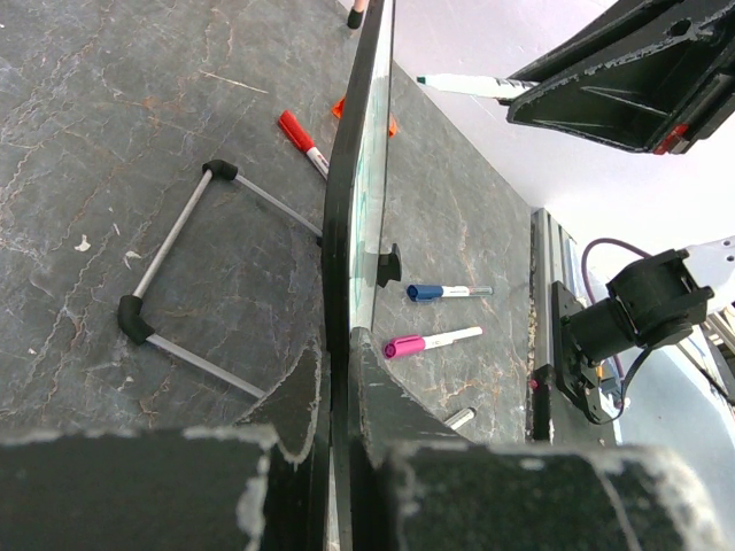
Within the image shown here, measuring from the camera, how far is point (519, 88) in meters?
0.258

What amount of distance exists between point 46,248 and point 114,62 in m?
0.166

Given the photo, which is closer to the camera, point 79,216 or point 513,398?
point 79,216

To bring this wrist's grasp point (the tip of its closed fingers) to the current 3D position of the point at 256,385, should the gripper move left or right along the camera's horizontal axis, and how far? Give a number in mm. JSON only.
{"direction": "left", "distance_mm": 55}

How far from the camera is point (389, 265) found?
0.398 metres

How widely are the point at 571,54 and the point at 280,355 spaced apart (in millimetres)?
230

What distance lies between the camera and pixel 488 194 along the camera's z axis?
0.703 metres

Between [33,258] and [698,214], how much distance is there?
878 mm

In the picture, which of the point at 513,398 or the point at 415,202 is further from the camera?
the point at 415,202

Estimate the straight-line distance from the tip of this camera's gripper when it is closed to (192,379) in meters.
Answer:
0.138

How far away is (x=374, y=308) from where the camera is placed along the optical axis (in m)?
0.390

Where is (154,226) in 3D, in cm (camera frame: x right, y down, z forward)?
(-12.5, -2.9, 28.7)

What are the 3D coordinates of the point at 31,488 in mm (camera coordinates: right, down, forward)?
(-21, 13, 30)

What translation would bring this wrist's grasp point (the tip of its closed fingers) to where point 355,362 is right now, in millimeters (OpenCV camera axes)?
(5, 1, -36)

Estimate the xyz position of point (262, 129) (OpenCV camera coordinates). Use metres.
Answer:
(-0.088, -0.123, 0.414)

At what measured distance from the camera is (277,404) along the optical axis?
8.9cm

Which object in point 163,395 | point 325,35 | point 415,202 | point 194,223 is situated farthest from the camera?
point 325,35

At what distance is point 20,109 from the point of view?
26.6 cm

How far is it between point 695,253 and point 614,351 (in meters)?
0.134

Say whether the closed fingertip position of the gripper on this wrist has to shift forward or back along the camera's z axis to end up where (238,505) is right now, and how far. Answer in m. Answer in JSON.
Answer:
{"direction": "back", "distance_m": 0.119}

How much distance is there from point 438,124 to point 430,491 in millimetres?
729

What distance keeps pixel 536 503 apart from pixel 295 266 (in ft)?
1.076

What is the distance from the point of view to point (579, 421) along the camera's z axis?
0.510 metres

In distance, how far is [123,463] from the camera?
0.104 ft

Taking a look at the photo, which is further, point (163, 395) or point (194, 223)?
point (194, 223)

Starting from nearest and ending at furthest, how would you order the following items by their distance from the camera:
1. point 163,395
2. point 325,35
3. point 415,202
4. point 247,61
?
point 163,395 < point 247,61 < point 415,202 < point 325,35

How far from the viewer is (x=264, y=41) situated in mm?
497
